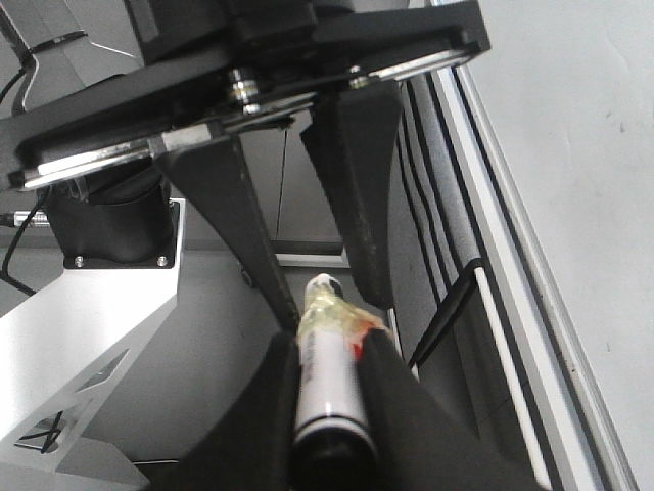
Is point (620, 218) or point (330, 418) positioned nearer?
point (330, 418)

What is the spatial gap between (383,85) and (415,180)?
24.34 inches

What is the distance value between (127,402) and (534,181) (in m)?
1.062

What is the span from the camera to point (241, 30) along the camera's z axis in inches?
4.94

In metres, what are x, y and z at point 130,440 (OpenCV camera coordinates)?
(-0.441, 0.451, 1.110)

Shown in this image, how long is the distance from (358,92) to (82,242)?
0.360m

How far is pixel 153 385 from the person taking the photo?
1190 mm

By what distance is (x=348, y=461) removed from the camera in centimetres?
7.8

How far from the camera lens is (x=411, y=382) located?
8.8 centimetres

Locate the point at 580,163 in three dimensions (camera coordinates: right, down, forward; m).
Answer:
(0.185, -0.053, 0.372)

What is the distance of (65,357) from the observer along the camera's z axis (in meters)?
0.435

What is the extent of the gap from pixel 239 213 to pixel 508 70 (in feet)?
1.416

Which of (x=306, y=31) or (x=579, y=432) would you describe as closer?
(x=306, y=31)

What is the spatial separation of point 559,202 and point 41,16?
395 mm

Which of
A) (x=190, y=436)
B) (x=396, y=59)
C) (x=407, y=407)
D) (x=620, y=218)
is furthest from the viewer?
(x=190, y=436)

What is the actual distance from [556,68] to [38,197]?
17.13 inches

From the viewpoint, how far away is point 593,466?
34.3 cm

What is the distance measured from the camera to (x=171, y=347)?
125.1 cm

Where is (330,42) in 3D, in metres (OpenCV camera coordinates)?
(0.000, -0.053, 0.139)

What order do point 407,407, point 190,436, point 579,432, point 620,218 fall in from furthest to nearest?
point 190,436
point 579,432
point 620,218
point 407,407

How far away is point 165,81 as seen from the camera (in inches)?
5.21

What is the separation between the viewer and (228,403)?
3.868 ft

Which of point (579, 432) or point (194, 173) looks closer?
point (194, 173)
